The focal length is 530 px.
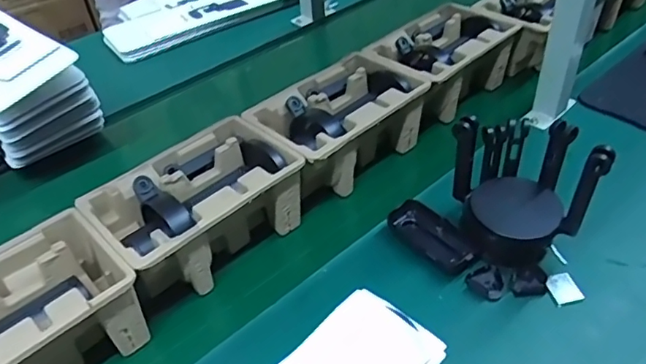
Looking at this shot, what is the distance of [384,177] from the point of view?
30.40 inches

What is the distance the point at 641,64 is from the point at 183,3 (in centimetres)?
94.0

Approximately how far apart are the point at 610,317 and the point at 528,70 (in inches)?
19.91

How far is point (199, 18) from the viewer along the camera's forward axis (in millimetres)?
1139

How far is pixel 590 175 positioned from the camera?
0.517 meters

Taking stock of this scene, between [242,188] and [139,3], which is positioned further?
[139,3]

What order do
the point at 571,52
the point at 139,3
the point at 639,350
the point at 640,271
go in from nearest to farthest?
the point at 639,350, the point at 640,271, the point at 571,52, the point at 139,3

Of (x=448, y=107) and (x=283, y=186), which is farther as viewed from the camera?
(x=448, y=107)

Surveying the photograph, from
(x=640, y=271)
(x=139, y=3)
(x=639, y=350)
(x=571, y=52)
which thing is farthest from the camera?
(x=139, y=3)

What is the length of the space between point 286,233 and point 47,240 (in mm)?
269

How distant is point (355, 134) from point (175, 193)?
8.72 inches

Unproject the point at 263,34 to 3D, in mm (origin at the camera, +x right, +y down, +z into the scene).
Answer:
(-130, -322, 1166)

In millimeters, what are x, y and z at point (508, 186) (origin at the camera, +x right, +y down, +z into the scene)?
(219, 6, 628)

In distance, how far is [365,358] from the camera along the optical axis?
1.706 ft

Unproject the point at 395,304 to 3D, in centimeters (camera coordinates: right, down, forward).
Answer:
(7.7, 12.9, 56.3)

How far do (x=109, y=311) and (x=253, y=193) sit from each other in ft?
0.610

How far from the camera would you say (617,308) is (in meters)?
0.559

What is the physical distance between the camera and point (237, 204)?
1.880 ft

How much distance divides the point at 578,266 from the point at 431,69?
0.338 metres

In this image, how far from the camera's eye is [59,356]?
52.8cm

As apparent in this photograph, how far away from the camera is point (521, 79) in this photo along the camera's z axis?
93.1cm

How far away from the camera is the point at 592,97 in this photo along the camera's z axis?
2.810 ft

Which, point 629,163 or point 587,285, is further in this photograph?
point 629,163
